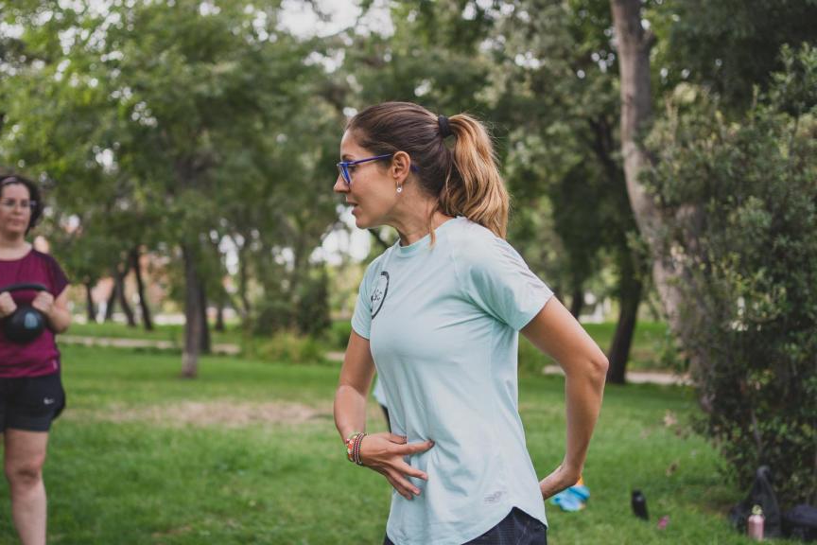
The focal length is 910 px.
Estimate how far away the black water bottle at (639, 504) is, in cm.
671.1
